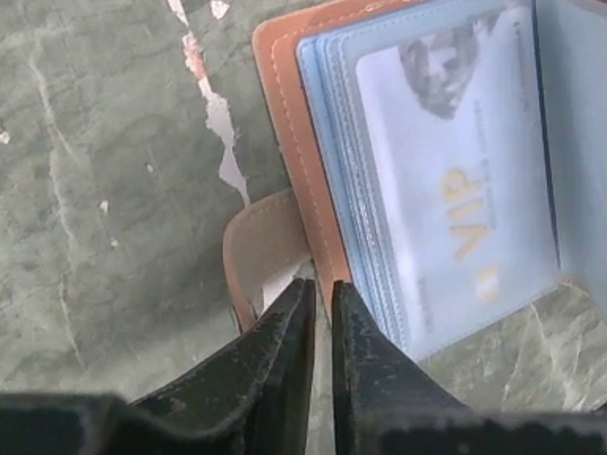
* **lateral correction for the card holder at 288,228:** left
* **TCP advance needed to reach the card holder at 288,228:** 21 mm
